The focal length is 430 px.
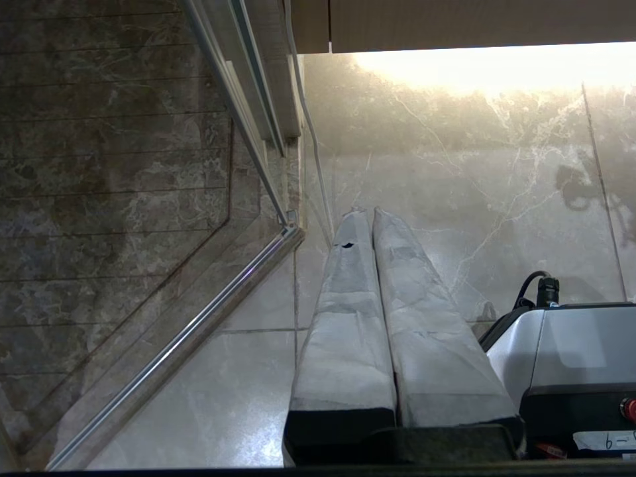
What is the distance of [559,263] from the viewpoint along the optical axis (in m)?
0.730

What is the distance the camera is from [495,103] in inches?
32.28

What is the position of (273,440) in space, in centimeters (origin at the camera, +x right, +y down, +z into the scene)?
(-7.1, 31.2, 64.8)

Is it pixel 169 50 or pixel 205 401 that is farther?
pixel 169 50

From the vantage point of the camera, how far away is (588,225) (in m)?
0.747

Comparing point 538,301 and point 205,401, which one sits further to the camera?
point 205,401

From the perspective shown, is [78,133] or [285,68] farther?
[78,133]

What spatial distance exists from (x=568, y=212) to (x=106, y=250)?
817mm

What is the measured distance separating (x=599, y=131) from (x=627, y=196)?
0.137m

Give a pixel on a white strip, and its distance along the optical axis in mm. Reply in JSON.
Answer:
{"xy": [631, 440], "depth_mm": 439}

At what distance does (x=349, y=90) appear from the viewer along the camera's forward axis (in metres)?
0.841

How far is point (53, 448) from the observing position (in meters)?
0.629

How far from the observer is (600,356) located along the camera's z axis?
0.456 m

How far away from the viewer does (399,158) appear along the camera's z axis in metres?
0.796

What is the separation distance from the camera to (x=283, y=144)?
0.729 m

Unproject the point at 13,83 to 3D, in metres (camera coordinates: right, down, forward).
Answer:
(-0.592, -0.302, 0.831)

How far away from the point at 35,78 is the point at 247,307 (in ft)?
2.031

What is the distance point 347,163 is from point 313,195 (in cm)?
9.0
